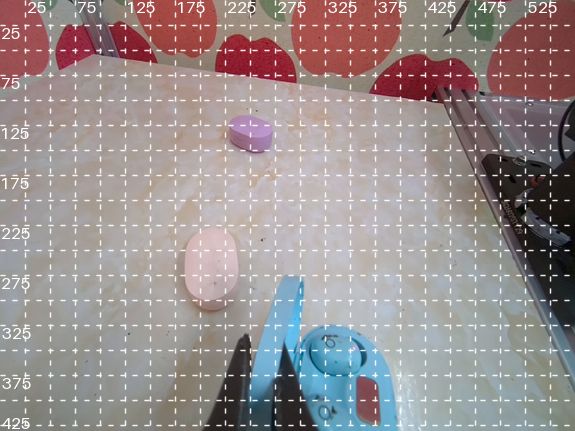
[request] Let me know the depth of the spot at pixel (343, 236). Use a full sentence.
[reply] In camera coordinates, the spot at pixel (343, 236) has a depth of 23.9 cm.
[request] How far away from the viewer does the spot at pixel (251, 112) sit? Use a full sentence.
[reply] From the lens, the spot at pixel (251, 112) is about 37.3 cm away.
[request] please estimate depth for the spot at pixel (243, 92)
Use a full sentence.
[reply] The spot at pixel (243, 92) sits 41.4 cm from the camera.
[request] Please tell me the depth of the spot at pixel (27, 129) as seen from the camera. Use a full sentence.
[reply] The spot at pixel (27, 129) lies at roughly 29.6 cm from the camera.
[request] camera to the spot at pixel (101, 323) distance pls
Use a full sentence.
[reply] Looking through the camera, the spot at pixel (101, 323) is about 16.4 cm away.
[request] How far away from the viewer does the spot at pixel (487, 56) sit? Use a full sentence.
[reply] As far as I can tell, the spot at pixel (487, 56) is 44.1 cm from the camera.
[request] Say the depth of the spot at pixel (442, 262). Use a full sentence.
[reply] The estimated depth of the spot at pixel (442, 262) from the camera is 23.3 cm.
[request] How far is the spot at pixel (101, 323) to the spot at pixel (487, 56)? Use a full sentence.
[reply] The vector from the spot at pixel (101, 323) to the spot at pixel (487, 56) has a length of 63.3 cm.
